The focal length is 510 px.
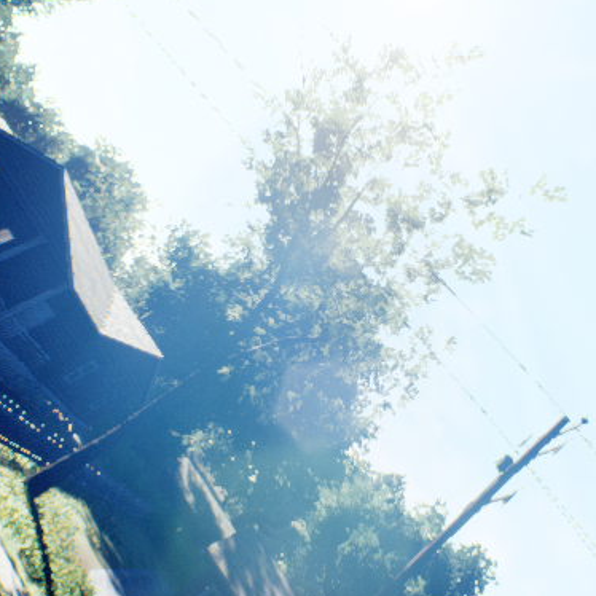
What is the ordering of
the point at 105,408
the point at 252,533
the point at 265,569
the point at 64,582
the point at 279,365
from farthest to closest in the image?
the point at 105,408 → the point at 252,533 → the point at 265,569 → the point at 279,365 → the point at 64,582

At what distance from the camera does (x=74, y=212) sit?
77.0 feet

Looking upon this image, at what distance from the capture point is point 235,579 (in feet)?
67.7

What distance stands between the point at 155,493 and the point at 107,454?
4.85 meters

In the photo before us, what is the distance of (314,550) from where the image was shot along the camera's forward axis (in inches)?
2162

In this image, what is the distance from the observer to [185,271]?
46.1m

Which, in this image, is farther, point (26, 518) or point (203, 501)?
point (203, 501)

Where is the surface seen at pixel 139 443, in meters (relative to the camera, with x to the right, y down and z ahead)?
(-13.85, 13.08, 46.58)

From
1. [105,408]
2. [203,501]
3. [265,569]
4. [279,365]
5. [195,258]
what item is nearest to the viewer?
[279,365]

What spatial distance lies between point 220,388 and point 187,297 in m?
8.56

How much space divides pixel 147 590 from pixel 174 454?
21628 millimetres

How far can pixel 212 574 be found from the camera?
21250 millimetres

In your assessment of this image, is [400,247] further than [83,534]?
No

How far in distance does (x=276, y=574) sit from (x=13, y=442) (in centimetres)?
1404

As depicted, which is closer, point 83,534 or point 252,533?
point 83,534

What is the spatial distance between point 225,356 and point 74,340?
9535 millimetres

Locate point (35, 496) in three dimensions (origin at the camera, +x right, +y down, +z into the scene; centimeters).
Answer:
(-848, 654, 1741)

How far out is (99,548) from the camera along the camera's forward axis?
71.0 ft

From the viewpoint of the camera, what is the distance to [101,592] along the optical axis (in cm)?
1794

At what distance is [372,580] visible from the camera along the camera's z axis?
1927 inches

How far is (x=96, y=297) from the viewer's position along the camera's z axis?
2491cm

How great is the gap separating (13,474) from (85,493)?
33.8 ft

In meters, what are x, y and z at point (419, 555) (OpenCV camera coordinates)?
(2.59, 5.40, 10.35)
